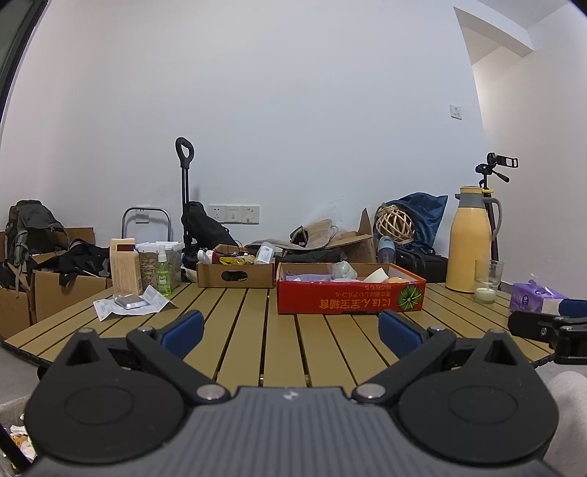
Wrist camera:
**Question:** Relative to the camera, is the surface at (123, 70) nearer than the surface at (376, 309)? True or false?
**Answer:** false

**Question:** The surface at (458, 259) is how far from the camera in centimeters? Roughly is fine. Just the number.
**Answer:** 69

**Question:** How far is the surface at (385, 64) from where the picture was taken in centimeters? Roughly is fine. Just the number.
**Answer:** 128

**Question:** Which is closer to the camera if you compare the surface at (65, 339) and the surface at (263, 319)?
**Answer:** surface at (65, 339)

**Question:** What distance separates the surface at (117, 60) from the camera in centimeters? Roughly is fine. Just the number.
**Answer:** 116

